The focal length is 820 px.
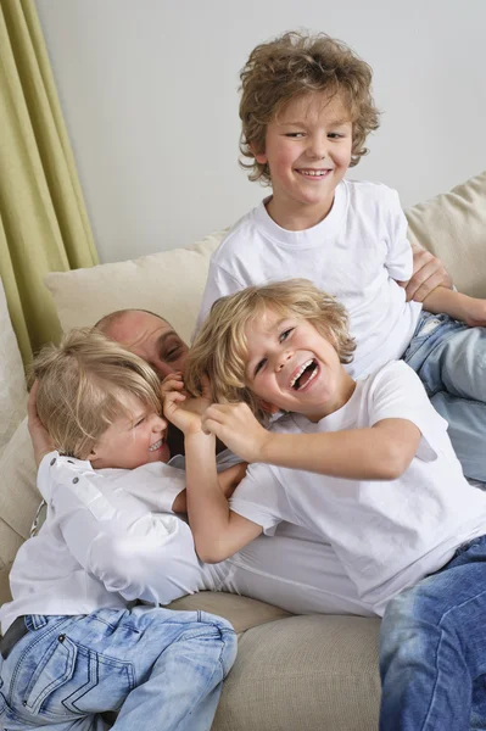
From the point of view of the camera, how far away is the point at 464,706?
3.50 feet

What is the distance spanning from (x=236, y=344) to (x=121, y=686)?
22.3 inches

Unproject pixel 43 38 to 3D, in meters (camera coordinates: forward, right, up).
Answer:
(2.51, -0.61, 1.00)

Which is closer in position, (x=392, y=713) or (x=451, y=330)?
(x=392, y=713)

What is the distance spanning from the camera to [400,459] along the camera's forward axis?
1.18 m

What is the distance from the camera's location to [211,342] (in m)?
1.44

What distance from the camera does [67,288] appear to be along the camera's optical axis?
2.09 m

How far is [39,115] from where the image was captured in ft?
8.07

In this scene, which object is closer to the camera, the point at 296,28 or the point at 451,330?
the point at 451,330

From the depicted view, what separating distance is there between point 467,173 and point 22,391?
148 cm

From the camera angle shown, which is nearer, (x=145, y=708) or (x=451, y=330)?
(x=145, y=708)

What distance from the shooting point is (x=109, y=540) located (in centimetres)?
131

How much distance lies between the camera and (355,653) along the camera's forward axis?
4.05ft

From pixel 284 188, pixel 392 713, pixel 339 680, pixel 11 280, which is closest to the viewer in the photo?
pixel 392 713

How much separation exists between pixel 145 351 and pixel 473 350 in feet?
2.14

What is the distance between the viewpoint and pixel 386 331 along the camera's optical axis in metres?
1.71

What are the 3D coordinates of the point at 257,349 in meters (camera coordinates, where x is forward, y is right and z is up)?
(1.38, 0.02, 0.03)

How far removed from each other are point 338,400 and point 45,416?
542 millimetres

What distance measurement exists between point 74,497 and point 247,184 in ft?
4.89

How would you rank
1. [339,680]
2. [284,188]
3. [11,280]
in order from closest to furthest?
[339,680] < [284,188] < [11,280]

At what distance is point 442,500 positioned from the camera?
1294mm

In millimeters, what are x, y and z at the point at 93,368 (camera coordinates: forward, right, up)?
(1466, -267, -5)

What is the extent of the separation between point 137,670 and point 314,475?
414mm
